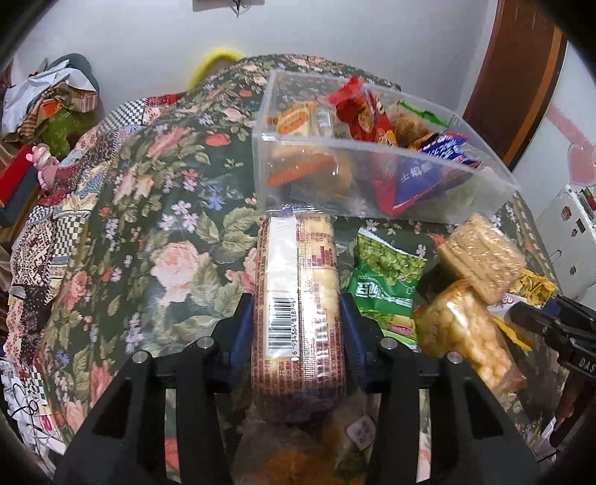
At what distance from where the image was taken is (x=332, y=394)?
0.085 m

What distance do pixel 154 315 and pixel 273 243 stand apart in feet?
0.306

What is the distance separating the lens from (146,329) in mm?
115

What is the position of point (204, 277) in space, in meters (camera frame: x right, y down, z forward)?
(-0.064, 0.025, 0.146)

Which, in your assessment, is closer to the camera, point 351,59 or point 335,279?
point 335,279

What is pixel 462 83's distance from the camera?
1328mm

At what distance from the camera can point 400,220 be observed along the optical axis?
0.193 m

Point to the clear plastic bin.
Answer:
(373, 157)

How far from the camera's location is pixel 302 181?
0.150m

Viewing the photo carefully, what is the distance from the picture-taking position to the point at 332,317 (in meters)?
0.103

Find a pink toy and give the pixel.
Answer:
(45, 164)

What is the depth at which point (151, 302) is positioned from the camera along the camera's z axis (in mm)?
126

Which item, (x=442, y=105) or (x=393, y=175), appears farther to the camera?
(x=442, y=105)

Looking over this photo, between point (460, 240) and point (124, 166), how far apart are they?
398mm

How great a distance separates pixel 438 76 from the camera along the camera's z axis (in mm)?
1300

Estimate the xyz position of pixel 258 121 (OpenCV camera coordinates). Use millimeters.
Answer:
(-25, -74, 127)

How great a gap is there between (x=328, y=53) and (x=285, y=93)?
4.660ft

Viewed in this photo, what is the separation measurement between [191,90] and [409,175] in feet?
2.523

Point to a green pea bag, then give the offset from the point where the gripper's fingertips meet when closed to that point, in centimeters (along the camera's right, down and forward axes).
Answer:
(387, 276), offset (5.8, -1.2, 1.0)

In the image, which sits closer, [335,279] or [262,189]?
[335,279]
